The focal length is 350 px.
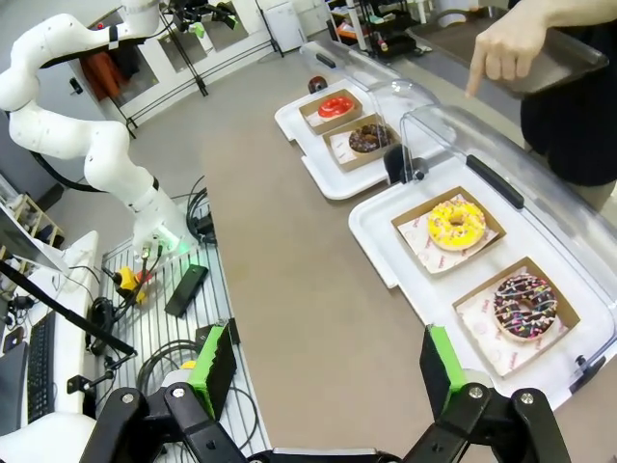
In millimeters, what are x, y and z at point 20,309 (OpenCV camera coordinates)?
(-1124, 274, 1006)

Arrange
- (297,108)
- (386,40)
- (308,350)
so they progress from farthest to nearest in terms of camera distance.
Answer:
(386,40), (297,108), (308,350)

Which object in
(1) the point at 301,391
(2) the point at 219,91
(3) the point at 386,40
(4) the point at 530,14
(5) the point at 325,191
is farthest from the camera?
(2) the point at 219,91

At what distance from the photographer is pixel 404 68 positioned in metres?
2.695

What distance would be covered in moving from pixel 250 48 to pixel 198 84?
81.7cm

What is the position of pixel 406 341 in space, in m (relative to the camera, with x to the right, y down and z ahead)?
(0.135, 0.145, 0.465)

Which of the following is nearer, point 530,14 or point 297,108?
point 530,14

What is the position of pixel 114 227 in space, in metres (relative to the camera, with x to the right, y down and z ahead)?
(-1.670, -0.098, 2.669)

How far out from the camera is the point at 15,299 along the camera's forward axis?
100.4cm

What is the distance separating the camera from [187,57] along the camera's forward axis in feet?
11.961

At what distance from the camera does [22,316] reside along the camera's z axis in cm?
98.3

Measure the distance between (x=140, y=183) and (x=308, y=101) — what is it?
20.23 inches

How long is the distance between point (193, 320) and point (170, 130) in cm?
323.3

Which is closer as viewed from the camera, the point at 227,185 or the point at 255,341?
the point at 255,341

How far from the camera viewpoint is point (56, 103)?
2.956 m

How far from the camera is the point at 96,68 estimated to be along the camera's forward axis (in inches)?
125.83

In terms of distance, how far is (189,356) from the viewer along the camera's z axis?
73.1cm

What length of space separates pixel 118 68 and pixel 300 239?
13.391 feet

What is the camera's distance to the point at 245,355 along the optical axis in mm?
538

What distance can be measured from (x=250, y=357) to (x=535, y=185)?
48.2cm

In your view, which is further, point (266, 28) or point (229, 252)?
point (266, 28)

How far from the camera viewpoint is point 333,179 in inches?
28.20

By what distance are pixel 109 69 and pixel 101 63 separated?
13.5cm
